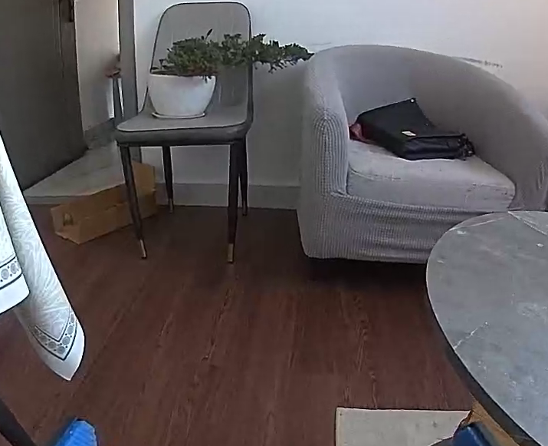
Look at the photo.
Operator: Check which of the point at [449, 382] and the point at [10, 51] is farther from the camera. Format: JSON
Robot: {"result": "point at [10, 51]"}
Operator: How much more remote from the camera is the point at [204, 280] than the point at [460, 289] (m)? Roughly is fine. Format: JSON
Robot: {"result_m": 1.04}
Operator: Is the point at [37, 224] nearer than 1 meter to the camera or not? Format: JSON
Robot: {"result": false}
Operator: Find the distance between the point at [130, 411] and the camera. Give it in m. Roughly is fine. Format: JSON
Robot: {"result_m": 0.90}
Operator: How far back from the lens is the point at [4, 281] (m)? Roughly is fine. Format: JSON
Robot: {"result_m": 0.46}
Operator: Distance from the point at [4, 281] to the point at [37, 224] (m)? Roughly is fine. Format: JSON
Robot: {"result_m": 1.55}
